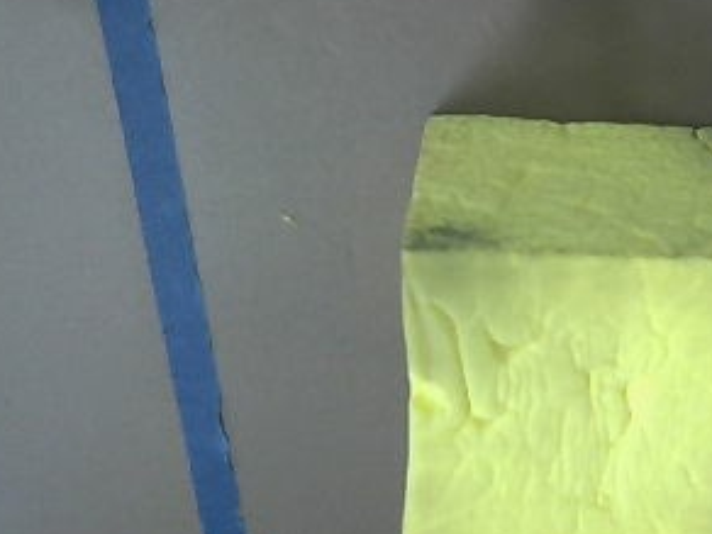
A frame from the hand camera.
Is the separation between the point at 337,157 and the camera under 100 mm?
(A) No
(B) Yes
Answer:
(A) No
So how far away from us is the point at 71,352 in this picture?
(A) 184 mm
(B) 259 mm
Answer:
(B) 259 mm
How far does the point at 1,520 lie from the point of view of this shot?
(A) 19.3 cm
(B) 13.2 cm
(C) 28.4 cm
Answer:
(C) 28.4 cm
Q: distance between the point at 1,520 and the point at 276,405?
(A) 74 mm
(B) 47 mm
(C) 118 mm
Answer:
(A) 74 mm
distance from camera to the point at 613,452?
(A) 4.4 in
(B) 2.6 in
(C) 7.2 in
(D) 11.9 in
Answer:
(C) 7.2 in
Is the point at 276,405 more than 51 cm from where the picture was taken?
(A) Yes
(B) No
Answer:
(B) No
